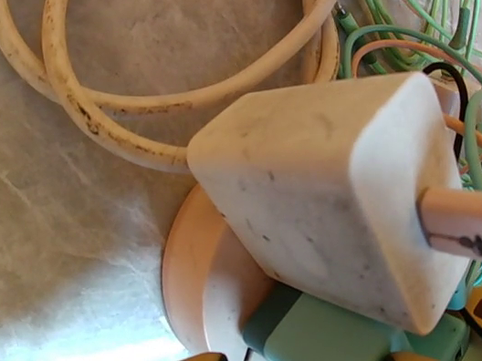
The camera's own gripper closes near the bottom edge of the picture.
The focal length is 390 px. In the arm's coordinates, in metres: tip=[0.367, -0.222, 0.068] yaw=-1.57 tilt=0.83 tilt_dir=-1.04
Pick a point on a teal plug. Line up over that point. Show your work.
Teal plug: at (331, 354)
Spot straight below the gripper: (307, 359)
Offset right in the picture ~ 0.003 m
Offset up in the picture ~ 0.003 m
Picture right, in the arm's axes = (cos(yaw), sin(yaw)) = (cos(-1.57), sin(-1.57)) = (0.001, -1.000)
Picture up, in the arm's axes = (-sin(yaw), cos(yaw)) = (1.000, 0.001)
Move = offset right * picture right + offset up * picture up = 0.003 * (0.001, -1.000) + 0.003 * (1.000, 0.001) = (0.003, -0.003) m
New position = tip + move = (0.367, -0.222) + (0.003, -0.003) = (0.370, -0.225) m
Length of the move = sqrt(0.003**2 + (-0.003)**2) = 0.004 m
Already lined up (within 0.02 m)? 0.004 < 0.02, so yes
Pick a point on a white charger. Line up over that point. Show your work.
White charger: at (331, 190)
Spot straight below the gripper: (307, 359)
Offset right in the picture ~ -0.017 m, ignoring height (the point only appears right of the landing spot because of the viewpoint)
Offset up in the picture ~ 0.048 m
Picture right, in the arm's axes = (cos(yaw), sin(yaw)) = (cos(-1.57), sin(-1.57)) = (0.001, -1.000)
Picture up, in the arm's axes = (-sin(yaw), cos(yaw)) = (1.000, 0.001)
Move = offset right * picture right + offset up * picture up = -0.017 * (0.001, -1.000) + 0.048 * (1.000, 0.001) = (0.048, 0.017) m
New position = tip + move = (0.367, -0.222) + (0.048, 0.017) = (0.415, -0.205) m
Length of the move = sqrt(0.048**2 + 0.017**2) = 0.051 m
Already lined up (within 0.02 m)? 0.051 >= 0.02, so no
